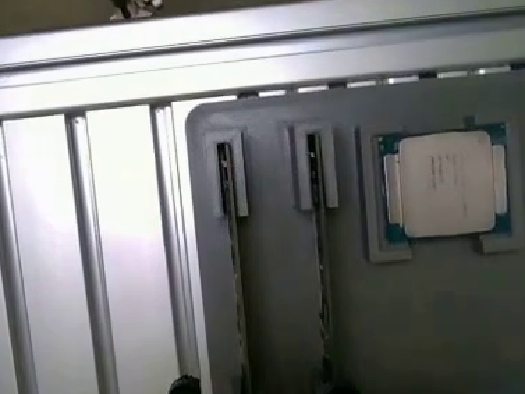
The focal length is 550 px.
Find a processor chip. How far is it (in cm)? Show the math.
Pixel: (446, 182)
Edges: (385, 187), (506, 178)
Size in pixels = √((506 − 385)² + (187 − 178)²) = 121 px
Real size ≈ 4.9 cm
Depth = focal length × real size ÷ size in pixels = 550 × 4.9 ÷ 121 = 22.3 cm
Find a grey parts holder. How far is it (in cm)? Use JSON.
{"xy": [432, 335], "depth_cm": 24.1}
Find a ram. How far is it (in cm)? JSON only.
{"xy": [233, 294], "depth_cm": 24.0}
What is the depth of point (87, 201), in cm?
25.7
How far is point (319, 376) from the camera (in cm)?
24.4
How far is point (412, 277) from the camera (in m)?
0.24
